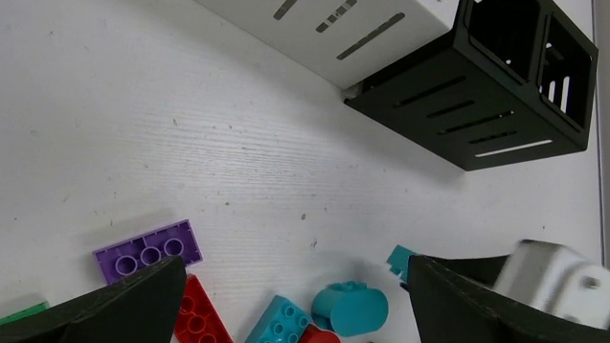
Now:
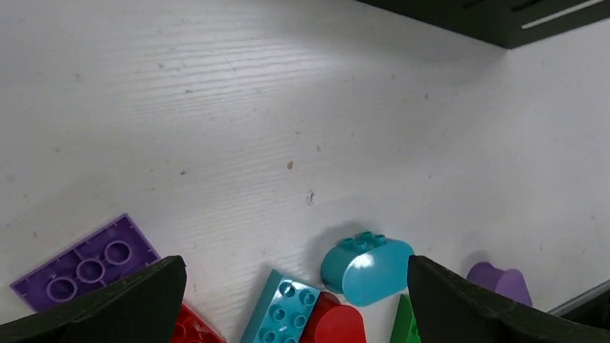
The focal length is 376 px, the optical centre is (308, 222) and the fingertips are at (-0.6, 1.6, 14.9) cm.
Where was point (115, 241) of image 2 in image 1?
[174, 238]
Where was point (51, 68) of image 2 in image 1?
[158, 112]
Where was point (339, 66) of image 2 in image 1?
[348, 155]
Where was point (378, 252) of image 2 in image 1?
[361, 294]
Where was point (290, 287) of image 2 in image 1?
[290, 308]
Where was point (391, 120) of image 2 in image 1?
[379, 201]
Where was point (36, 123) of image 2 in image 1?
[138, 145]
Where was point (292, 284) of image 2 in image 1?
[292, 305]
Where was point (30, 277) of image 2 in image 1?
[108, 249]
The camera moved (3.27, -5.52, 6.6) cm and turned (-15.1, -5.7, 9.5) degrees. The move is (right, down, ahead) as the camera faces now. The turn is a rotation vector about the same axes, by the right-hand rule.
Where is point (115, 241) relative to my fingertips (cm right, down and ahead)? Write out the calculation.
Same point in image 1: (174, 238)
Lens distortion: small
With the camera's turn undone = (174, 238) rotated by (15.1, 5.7, -9.5) degrees = (209, 158)
Parallax in x = 209 - 115 = 94 px
Pixels from centre = 209 - 308 = -99 px
Depth = (focal length × move right - pixels from centre × move ahead) / parallax = (376 × 3.27 - (-99) × 6.6) / 94 = (1229.52 - (-653.4)) / 94 = 1882.92 / 94 = 20.0 cm
Right of the camera = (x - centre x) × depth / focal length = (115 - 308) × 20.0 / 376 = -10.3 cm
Down from the camera = (y - centre y) × depth / focal length = (241 - 222) × 20.0 / 376 = 1.0 cm
From the fingertips = (right, down, depth) - fingertips = (-10.3, 1.0, 20.0) - (-0.6, 1.6, 14.9) = (-9.7, -0.6, 5.1) cm
If I closed now, would that point be between the fingertips? no
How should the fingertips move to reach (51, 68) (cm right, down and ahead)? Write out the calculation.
Same point in image 1: (158, 112)
Lens distortion: small
With the camera's turn undone = (158, 112) rotated by (15.1, 5.7, -9.5) degrees = (160, 27)
Parallax in x = 160 - 51 = 109 px
Pixels from centre = 160 - 308 = -148 px
Depth = (focal length × move right - pixels from centre × move ahead) / parallax = (376 × 3.27 - (-148) × 6.6) / 109 = (1229.52 - (-976.8)) / 109 = 2206.32 / 109 = 20.2 cm
Right of the camera ≈ -14.0 cm
Down from the camera ≈ -8.4 cm
From the fingertips = (right, down, depth) - fingertips = (-14.0, -8.4, 20.2) - (-0.6, 1.6, 14.9) = (-13.4, -10.0, 5.3) cm
If I closed now, would that point be between the fingertips? no
